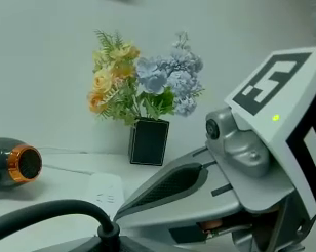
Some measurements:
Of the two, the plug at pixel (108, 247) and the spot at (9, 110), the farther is the spot at (9, 110).
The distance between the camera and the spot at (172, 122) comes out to 58 cm.
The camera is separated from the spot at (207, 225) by 9 cm.
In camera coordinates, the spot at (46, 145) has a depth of 38 cm.
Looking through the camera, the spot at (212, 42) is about 62 cm away.
